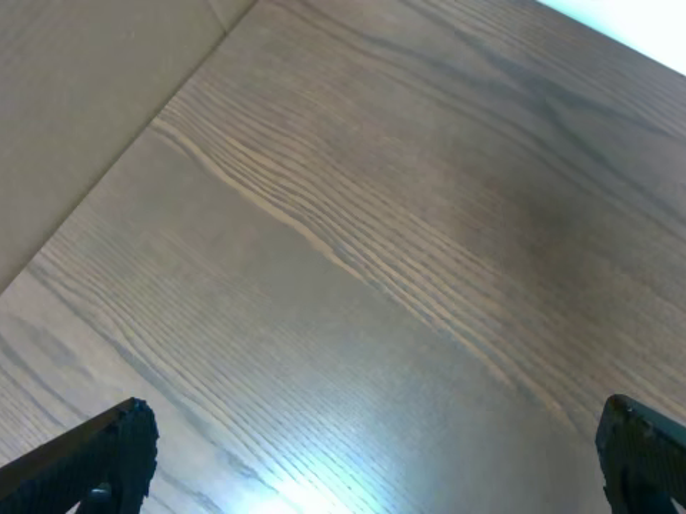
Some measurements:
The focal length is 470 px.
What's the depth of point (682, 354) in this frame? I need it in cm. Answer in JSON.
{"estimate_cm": 38.1}
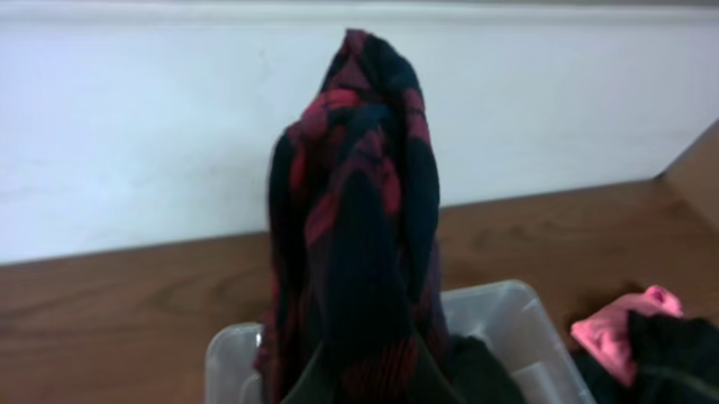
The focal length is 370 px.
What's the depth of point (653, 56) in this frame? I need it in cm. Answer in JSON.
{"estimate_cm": 56.2}
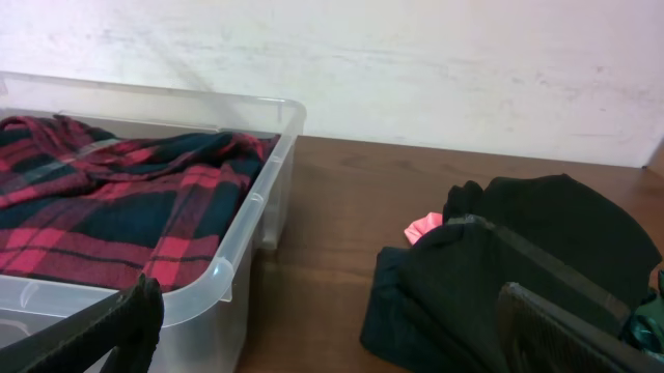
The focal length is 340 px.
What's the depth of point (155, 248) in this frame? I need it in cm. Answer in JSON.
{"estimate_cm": 18.5}
